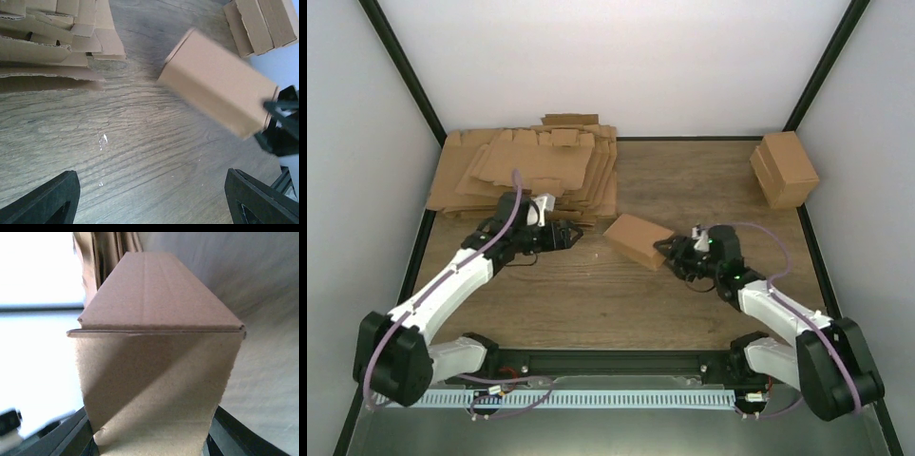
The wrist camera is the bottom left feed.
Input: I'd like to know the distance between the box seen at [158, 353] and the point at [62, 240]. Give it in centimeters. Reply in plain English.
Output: Approximately 62.8 cm.
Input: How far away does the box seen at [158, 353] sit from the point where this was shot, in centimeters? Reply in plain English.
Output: Roughly 5.4 cm.
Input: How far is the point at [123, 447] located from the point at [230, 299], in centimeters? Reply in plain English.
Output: Somewhere around 16.5 cm.
